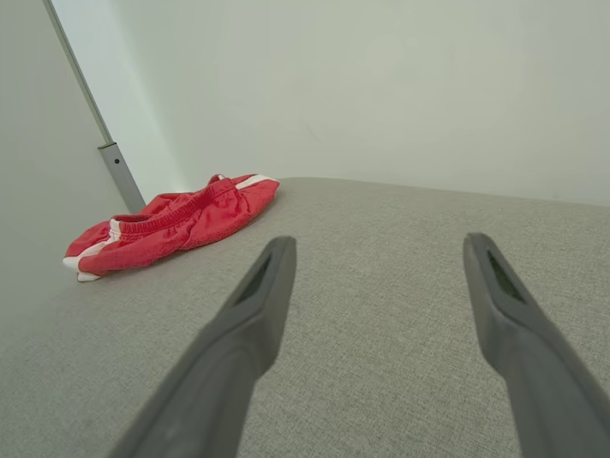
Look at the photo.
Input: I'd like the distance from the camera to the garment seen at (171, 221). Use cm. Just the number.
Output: 51.0
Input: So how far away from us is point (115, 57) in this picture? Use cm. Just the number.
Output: 116.5
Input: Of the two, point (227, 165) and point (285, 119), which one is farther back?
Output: point (227, 165)
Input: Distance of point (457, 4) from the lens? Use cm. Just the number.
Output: 51.4
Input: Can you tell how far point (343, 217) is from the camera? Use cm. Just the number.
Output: 45.7
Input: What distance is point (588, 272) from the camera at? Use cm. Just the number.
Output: 27.3
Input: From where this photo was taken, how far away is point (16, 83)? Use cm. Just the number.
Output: 104.9
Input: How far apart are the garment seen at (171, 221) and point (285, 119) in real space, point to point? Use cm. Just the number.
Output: 41.5
